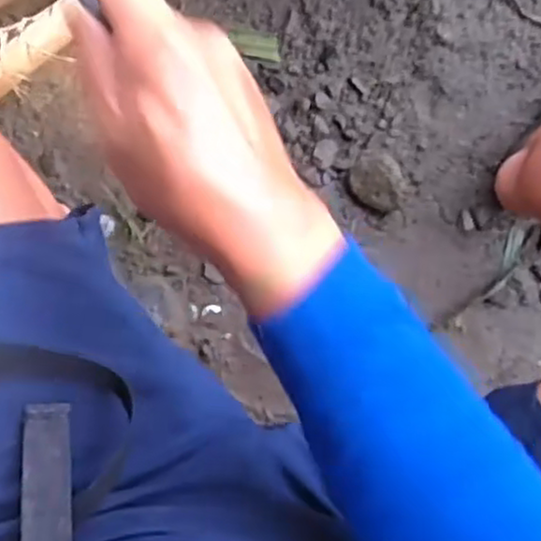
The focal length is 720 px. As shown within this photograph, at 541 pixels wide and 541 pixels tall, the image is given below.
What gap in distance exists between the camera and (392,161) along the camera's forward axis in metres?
0.733

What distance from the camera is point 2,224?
0.385 m

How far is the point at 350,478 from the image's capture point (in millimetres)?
324

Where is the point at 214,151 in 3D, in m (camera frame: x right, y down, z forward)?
(-0.024, -0.051, 0.299)

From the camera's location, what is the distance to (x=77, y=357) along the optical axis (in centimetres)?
40.4

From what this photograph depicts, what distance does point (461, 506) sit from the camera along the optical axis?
0.307 meters

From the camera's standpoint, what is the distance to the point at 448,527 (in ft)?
0.995

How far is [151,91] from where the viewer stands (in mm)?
294

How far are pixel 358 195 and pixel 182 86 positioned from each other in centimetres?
46.9

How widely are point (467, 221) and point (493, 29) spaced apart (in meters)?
0.202

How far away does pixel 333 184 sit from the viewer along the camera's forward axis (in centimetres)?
76.5

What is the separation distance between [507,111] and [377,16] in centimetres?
17.0

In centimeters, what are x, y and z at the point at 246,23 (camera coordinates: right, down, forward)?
(-2.5, -26.1, 74.0)

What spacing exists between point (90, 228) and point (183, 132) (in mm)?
186

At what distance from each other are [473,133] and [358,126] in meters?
0.122

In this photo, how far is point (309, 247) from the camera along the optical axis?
0.312 meters

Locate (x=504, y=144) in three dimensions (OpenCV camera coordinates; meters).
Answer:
(0.248, -0.135, 0.753)

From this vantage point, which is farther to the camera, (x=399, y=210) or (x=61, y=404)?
(x=399, y=210)

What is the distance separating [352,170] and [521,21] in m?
0.236
